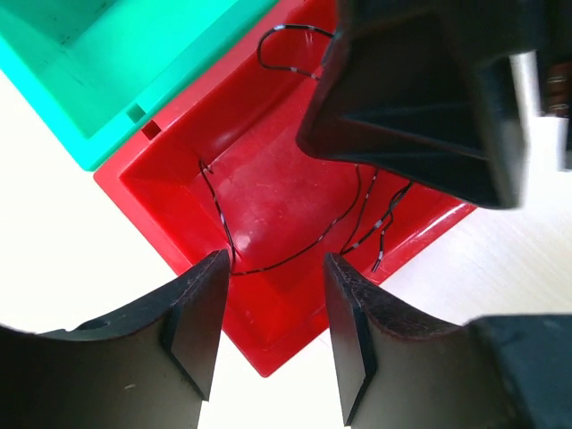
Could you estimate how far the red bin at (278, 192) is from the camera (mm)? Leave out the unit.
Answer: 224
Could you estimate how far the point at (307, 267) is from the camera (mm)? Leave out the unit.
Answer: 224
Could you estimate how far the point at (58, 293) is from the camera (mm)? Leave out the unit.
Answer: 239
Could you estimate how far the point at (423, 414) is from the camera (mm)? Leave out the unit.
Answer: 49
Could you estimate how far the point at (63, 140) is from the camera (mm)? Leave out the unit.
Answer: 151
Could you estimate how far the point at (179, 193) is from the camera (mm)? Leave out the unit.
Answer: 205
